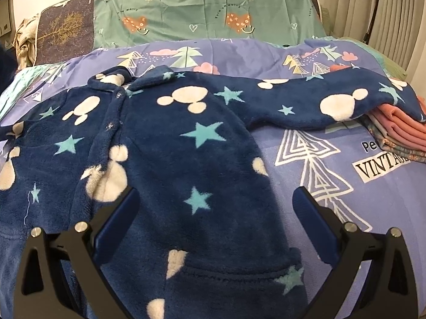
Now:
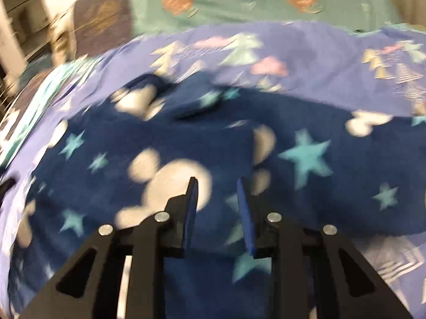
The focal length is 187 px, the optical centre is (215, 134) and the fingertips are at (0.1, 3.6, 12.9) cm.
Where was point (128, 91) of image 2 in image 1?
[105, 75]
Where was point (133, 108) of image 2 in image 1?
[114, 82]
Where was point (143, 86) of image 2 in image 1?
[117, 73]
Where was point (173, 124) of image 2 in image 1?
[138, 90]
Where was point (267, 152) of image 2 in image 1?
[203, 95]
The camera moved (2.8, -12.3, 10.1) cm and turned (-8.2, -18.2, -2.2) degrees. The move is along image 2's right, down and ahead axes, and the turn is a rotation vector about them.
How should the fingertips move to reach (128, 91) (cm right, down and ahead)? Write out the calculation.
Match in image 1: (105, 75)
Lens distortion: too large to triangulate
Depth by eye ≈ 28.9 cm
Right of the camera ≈ -15.0 cm
Down from the camera ≈ -7.4 cm
From the fingertips = (right, down, depth) − fingertips = (-15.0, -7.4, 28.9) − (0.1, 3.6, 12.9) = (-15.1, -11.0, 16.0) cm
Between the fingers? no
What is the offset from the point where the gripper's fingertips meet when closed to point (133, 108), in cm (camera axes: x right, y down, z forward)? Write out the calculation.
Match in image 1: (114, 82)
Lens distortion: too large to triangulate
Depth by eye ≈ 25.6 cm
Right of the camera ≈ -12.1 cm
Down from the camera ≈ -3.9 cm
From the fingertips = (right, down, depth) − fingertips = (-12.1, -3.9, 25.6) − (0.1, 3.6, 12.9) = (-12.2, -7.5, 12.7) cm
Between the fingers? no
